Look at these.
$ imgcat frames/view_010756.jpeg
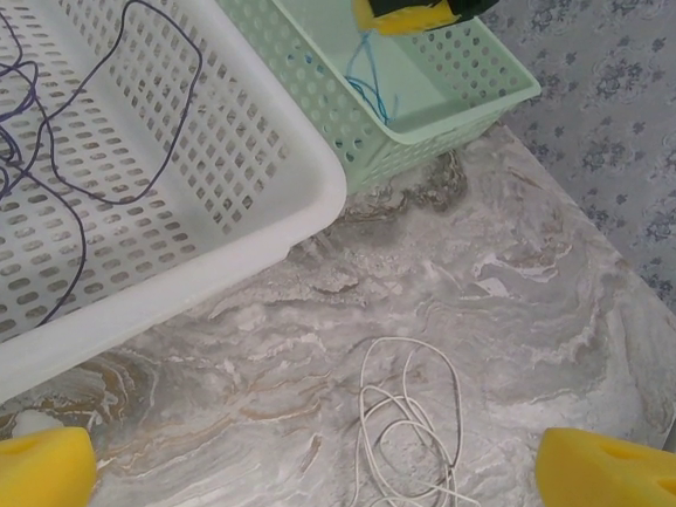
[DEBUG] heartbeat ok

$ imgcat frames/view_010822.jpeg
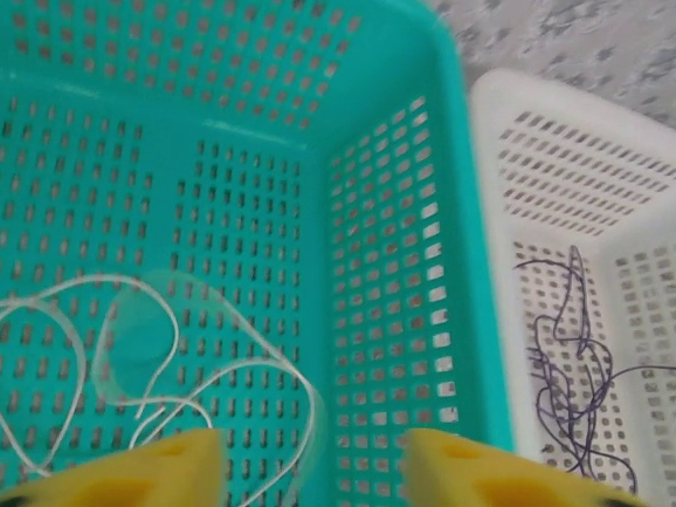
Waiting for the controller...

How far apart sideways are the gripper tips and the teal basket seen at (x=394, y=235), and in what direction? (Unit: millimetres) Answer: In the left-right direction, the teal basket seen at (x=394, y=235) is displaced from the claw by 42 mm to the right.
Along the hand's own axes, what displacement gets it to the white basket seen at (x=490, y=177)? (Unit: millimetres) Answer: In the tool frame, the white basket seen at (x=490, y=177) is offset from the fingertips by 85 mm to the right, 22 mm up and 153 mm forward.
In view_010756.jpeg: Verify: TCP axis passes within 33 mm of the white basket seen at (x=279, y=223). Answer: yes
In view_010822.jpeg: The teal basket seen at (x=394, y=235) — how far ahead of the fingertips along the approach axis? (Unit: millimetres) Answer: The gripper's remaining advance to be level with the teal basket seen at (x=394, y=235) is 157 mm.
